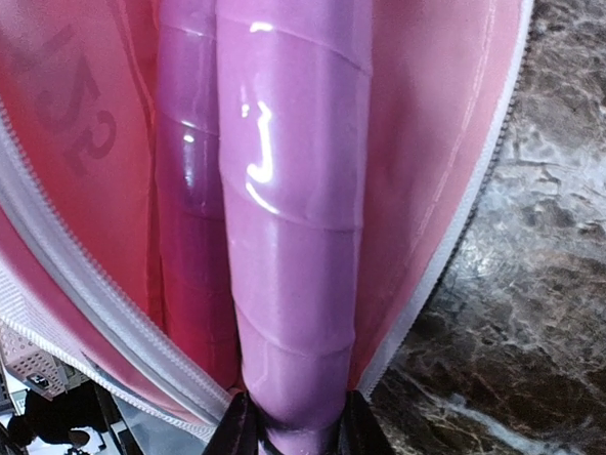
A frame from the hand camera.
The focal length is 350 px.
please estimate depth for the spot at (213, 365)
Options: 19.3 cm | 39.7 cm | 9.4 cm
9.4 cm

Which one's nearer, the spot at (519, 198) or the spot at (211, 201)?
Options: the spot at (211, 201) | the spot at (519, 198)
the spot at (519, 198)

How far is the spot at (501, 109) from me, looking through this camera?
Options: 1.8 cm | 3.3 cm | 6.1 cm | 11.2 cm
6.1 cm

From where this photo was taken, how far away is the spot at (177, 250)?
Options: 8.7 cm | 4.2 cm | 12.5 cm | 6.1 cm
8.7 cm

